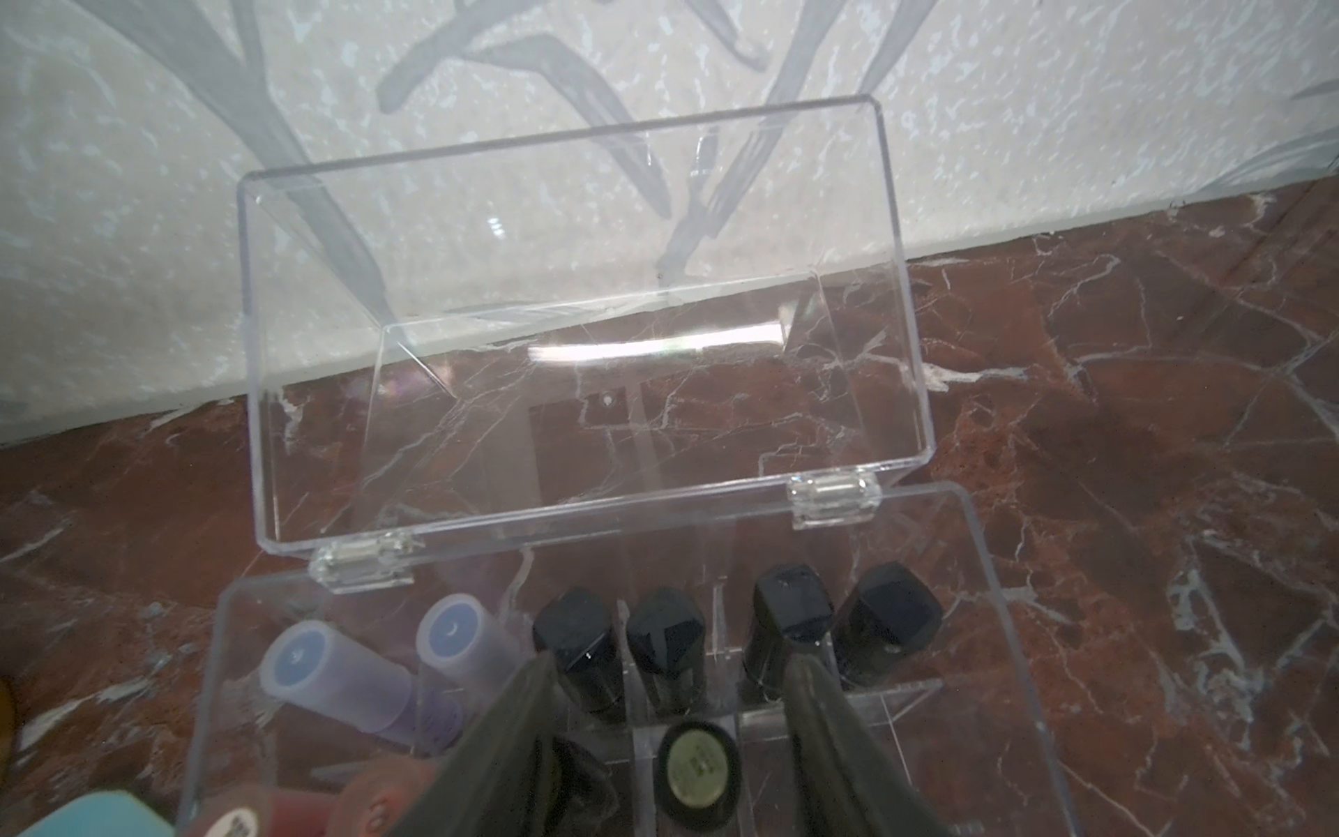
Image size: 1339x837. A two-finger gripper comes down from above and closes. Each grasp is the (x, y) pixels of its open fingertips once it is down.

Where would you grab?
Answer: [[950, 489], [1043, 713]]

